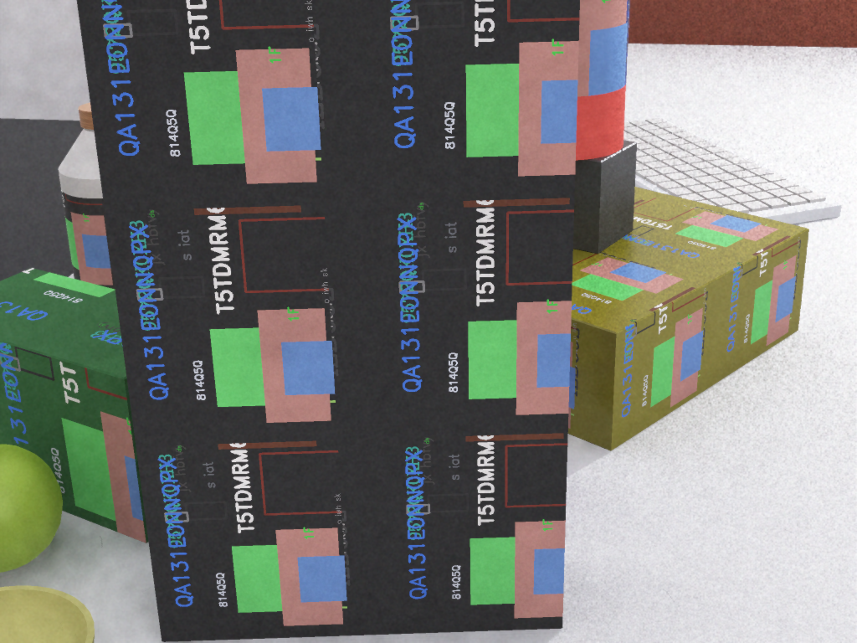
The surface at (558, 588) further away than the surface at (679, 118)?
No.
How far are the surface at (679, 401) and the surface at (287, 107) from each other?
15.1 inches.
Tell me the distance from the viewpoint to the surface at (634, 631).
22.9 inches.
